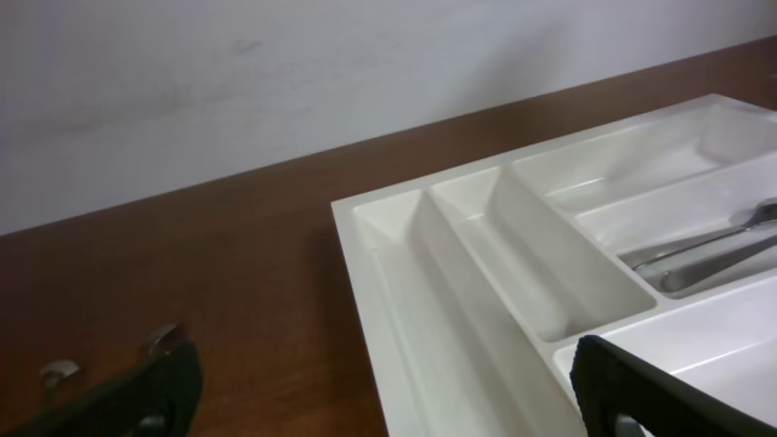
What's the sideways correction so the jaws line up with the metal spoon @ (648, 255)? Give it in centimeters.
right 21.1 cm
How far ahead along the tool axis is the metal spoon @ (648, 255) from the TCP? Give it in centimeters.
20.2 cm
